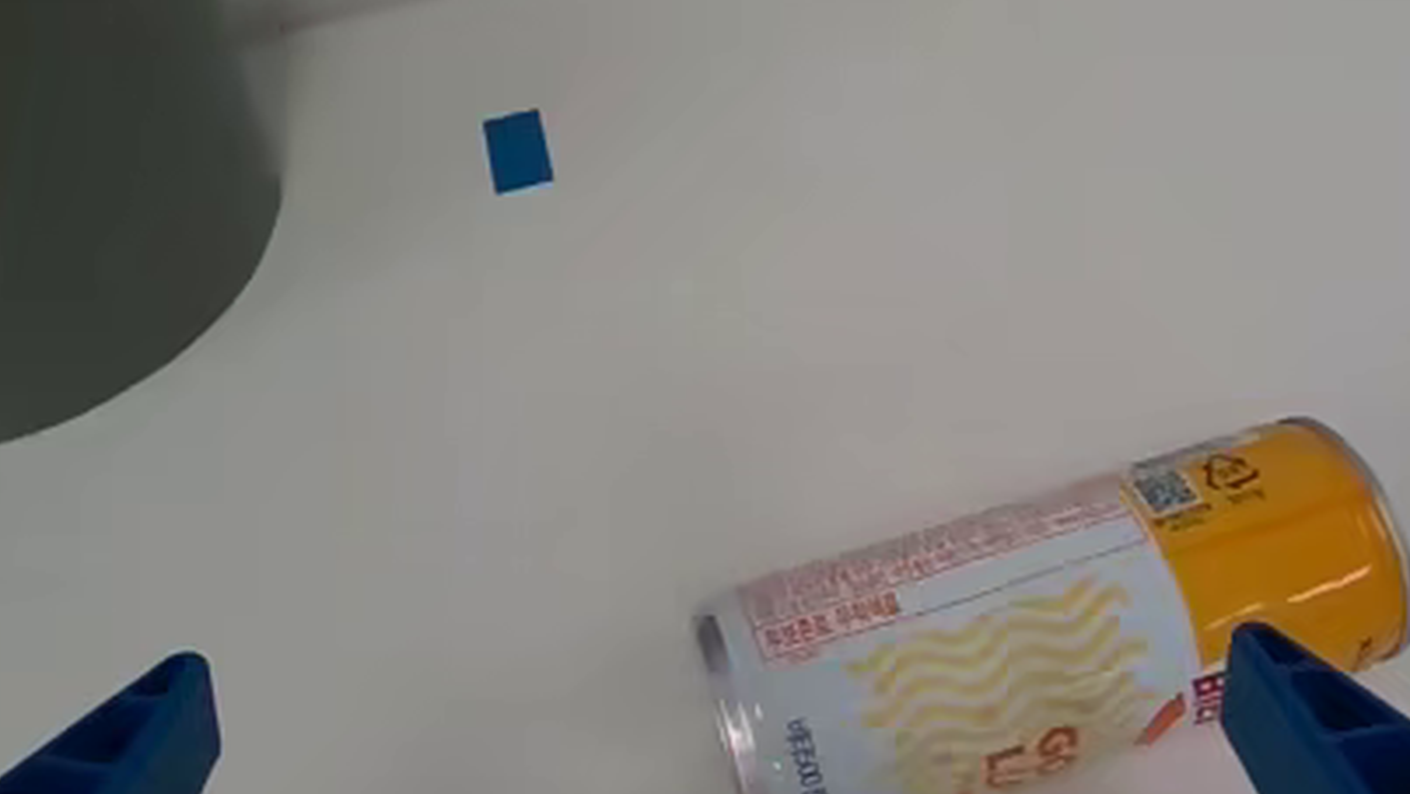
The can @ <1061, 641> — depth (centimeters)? Around 25.0 centimeters.
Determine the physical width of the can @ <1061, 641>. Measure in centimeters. Around 5.0 centimeters.
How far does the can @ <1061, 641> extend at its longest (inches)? Around 5.2 inches.
